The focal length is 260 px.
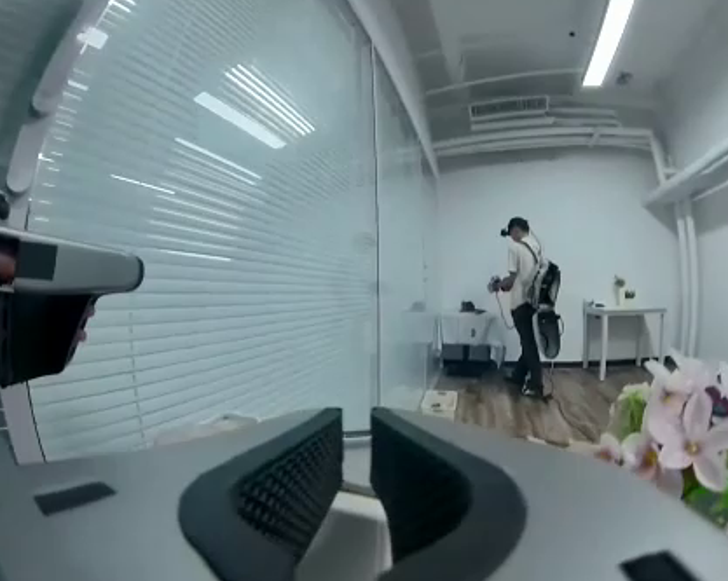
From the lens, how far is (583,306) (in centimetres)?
275.9

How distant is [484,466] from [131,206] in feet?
1.516

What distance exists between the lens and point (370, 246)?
1.089 metres

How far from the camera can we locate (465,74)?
243.3 centimetres

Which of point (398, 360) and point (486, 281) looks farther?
point (486, 281)

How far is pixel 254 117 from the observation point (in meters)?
0.499

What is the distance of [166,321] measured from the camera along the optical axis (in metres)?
0.352

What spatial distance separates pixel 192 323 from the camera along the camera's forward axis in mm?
397

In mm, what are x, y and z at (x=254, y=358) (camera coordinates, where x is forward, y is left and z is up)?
(530, 234, -147)

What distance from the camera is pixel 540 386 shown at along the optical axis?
88.34 inches

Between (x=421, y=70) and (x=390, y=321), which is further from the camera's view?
(x=421, y=70)

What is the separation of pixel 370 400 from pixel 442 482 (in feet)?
3.625

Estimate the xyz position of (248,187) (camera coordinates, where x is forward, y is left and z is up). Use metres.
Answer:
(0.502, 0.241, 0.215)

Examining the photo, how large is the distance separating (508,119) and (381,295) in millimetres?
2894

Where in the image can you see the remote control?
(346,550)

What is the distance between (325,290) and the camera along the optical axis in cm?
78.6

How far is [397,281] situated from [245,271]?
3.338 ft

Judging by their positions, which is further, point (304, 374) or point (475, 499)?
point (304, 374)
